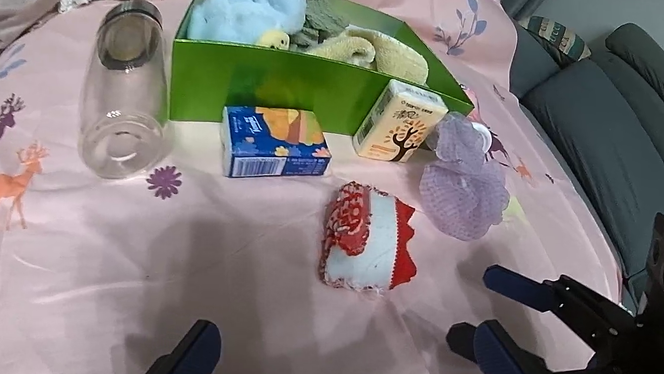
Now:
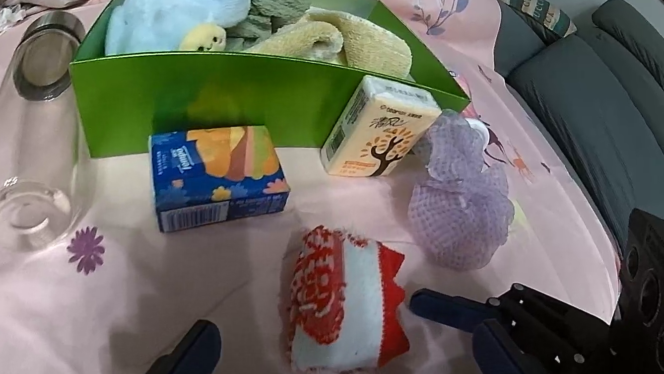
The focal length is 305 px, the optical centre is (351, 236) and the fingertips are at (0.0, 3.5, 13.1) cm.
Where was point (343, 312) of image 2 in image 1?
[368, 232]
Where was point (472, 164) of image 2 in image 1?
[474, 156]
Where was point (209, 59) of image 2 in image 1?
[276, 55]
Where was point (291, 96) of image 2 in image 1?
[334, 91]
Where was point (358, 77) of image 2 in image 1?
[385, 80]
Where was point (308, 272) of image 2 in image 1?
[343, 208]
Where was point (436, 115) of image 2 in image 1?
[444, 113]
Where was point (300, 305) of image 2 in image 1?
[335, 231]
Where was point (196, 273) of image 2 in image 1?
[255, 208]
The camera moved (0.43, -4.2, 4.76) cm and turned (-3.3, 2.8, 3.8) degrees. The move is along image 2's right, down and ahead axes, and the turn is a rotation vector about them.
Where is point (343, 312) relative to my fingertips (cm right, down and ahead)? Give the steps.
In image 1: (368, 232)
Lens distortion: small
With the camera's turn undone = (368, 232) rotated by (3.3, -2.8, -3.8) degrees = (352, 214)
Parallax in y = 214 - 312 = -98 px
Pixels from centre = 214 - 236 = -22 px
Depth = (focal length × move down - pixels from centre × move ahead) / parallax = (305 × (-4.2) - (-22) × 4.76) / (-98) = (-1281 - (-104.72)) / (-98) = -1176.28 / (-98) = 12.0 cm
Right of the camera = (x - centre x) × depth / focal length = (343 - 351) × 12.0 / 305 = -0.3 cm
Down from the camera = (y - centre y) × depth / focal length = (312 - 236) × 12.0 / 305 = 3.0 cm
From the fingertips = (right, down, depth) - fingertips = (-0.3, 3.0, 12.0) - (0.0, 3.5, 13.1) = (-0.3, -0.5, -1.1) cm
Would the fingertips close on that exact spot? yes
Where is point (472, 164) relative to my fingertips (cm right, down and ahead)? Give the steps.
In image 1: (474, 156)
Lens distortion: too large to triangulate
Depth by eye ≈ 19.0 cm
Right of the camera ≈ 8.1 cm
Down from the camera ≈ -4.8 cm
From the fingertips = (right, down, depth) - fingertips = (8.1, -4.8, 19.0) - (0.0, 3.5, 13.1) = (8.1, -8.3, 5.9) cm
Would the fingertips close on that exact spot? no
